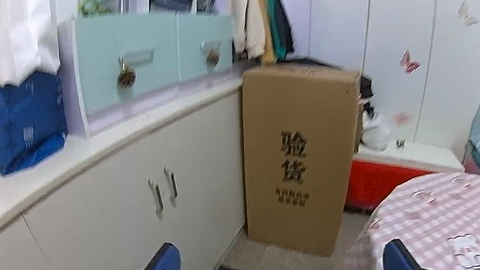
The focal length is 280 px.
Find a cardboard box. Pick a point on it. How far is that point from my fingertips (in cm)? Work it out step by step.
Where the fingertips would meet: at (279, 241), depth: about 13.1 cm
Cardboard box: at (299, 112), depth: about 99.6 cm
Forward = object depth - fingertip depth = 99.6 - 13.1 = 86.5 cm
Right of the fingertips: about 7.1 cm
Down from the fingertips: about -24.7 cm
Distance = sqrt(forward^2 + right^2 + down^2) = sqrt(86.5^2 + 7.1^2 + (-24.7)^2) = 90.2 cm
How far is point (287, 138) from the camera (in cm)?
105.8
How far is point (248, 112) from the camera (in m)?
1.05
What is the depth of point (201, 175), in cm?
89.4
